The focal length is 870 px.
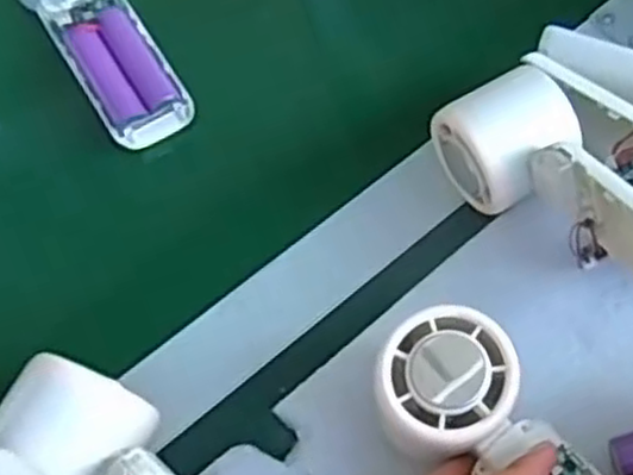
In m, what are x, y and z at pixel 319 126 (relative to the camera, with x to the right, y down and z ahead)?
(0.010, -0.119, 0.971)

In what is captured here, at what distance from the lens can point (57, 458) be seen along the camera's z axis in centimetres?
36.5

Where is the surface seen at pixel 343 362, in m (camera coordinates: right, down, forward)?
(0.014, 0.058, 0.407)

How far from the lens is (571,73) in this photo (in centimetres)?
41.4

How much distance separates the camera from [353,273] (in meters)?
0.424

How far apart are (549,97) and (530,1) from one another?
0.631 meters

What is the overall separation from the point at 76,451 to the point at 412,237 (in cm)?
17.2

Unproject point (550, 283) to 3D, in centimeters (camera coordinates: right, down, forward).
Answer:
(11.1, 2.2, 39.9)

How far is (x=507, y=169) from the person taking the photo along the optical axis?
1.293 feet

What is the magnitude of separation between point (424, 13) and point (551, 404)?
0.734 metres

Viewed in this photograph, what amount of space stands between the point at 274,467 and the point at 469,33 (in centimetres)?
74.7

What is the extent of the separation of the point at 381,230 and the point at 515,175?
74 millimetres

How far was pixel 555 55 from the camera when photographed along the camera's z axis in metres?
0.432

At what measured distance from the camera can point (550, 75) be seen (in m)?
0.411

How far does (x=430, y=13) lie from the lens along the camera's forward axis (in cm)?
102.0

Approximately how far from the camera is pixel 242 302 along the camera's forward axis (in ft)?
1.392

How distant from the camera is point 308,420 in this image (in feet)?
1.301

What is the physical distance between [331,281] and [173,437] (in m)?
0.098
